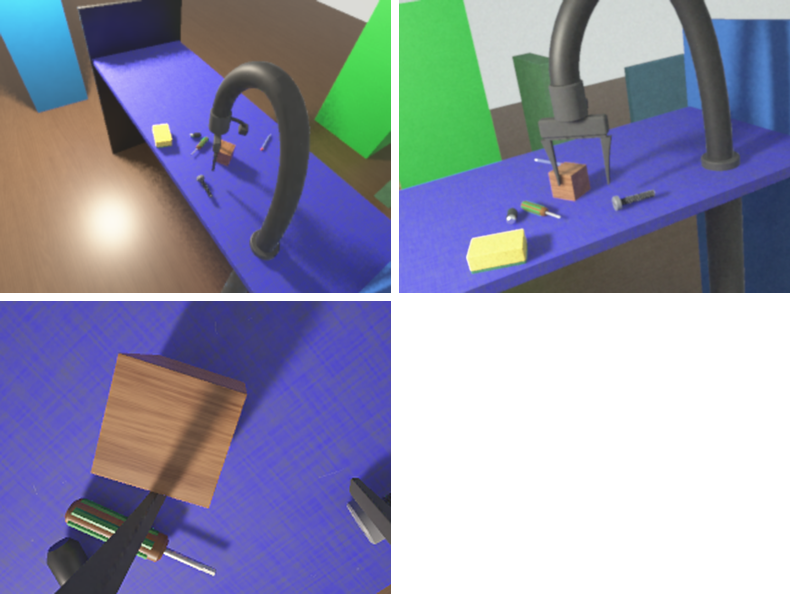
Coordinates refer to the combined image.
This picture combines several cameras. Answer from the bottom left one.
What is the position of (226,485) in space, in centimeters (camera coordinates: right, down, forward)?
(2.6, 2.8, 20.6)

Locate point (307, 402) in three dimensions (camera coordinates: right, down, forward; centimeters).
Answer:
(8.0, -3.2, 17.4)

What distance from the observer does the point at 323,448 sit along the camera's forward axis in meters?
0.183

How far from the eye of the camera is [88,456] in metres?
0.216

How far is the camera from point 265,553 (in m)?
0.220

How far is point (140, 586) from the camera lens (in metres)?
0.249

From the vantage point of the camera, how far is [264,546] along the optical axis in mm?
218

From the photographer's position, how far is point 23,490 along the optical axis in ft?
0.772

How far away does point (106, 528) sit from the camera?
0.690 ft

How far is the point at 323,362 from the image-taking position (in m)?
0.163

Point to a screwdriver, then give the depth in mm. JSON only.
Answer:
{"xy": [110, 521], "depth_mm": 213}

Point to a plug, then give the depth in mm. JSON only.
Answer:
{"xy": [66, 558], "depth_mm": 224}

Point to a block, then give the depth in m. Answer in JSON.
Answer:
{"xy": [168, 427], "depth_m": 0.131}
